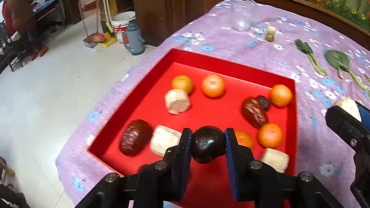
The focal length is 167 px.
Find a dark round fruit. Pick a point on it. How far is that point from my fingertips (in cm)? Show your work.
Where the fingertips would meet: at (208, 132), depth ≈ 13.1 cm
Dark round fruit: at (208, 144), depth ≈ 10.5 cm
Forward = object depth - fingertip depth = 10.5 - 13.1 = -2.6 cm
Right of the fingertips ≈ 0.0 cm
Down from the fingertips ≈ 0.2 cm
Total distance = √(forward² + right² + down²) = √((-2.6)² + 0.0² + 0.2²) = 2.6 cm
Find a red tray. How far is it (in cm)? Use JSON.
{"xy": [231, 65], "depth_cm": 28.5}
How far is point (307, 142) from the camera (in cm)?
21.0
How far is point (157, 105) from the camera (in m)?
0.245
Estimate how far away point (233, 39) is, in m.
0.403
